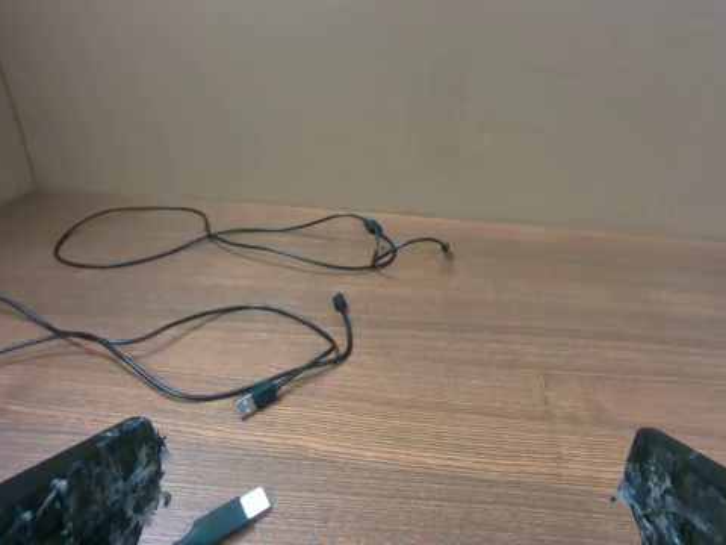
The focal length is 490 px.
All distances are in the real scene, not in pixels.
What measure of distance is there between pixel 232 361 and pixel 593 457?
26.1 cm

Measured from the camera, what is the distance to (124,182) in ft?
2.192

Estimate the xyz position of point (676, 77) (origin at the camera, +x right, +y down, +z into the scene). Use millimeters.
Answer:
(335, -208, 496)

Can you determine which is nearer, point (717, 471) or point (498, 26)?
point (717, 471)

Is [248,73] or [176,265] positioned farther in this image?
[248,73]

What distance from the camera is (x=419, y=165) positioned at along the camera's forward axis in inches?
23.31

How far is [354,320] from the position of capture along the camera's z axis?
424 millimetres

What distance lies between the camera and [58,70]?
1.995 ft

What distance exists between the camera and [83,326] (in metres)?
0.413

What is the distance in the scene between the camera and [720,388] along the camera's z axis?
349mm

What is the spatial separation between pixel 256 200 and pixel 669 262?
503 mm

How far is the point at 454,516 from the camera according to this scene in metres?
0.264

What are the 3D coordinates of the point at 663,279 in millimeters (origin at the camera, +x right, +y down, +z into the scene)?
(313, 7, 487)

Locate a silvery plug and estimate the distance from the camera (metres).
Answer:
(251, 504), 0.270 metres

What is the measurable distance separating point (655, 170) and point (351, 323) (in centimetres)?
40.6

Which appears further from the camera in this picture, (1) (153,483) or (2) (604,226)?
(2) (604,226)

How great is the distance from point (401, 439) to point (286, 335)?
140mm

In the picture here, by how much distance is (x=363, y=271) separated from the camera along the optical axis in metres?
0.497
